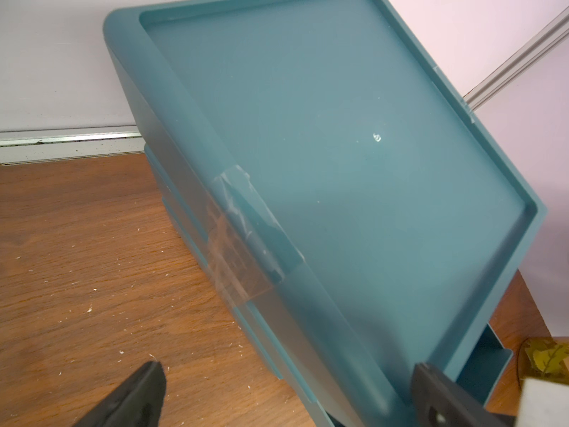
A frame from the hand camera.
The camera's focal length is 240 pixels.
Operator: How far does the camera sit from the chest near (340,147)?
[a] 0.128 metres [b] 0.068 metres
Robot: a
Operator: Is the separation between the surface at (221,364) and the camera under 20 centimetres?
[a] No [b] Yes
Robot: a
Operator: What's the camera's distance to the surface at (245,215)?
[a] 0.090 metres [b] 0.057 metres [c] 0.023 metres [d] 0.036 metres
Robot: a
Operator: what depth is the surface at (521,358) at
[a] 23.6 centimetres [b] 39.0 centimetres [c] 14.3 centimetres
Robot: b
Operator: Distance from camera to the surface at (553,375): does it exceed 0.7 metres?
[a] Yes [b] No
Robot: b
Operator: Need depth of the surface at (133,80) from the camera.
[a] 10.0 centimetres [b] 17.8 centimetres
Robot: a
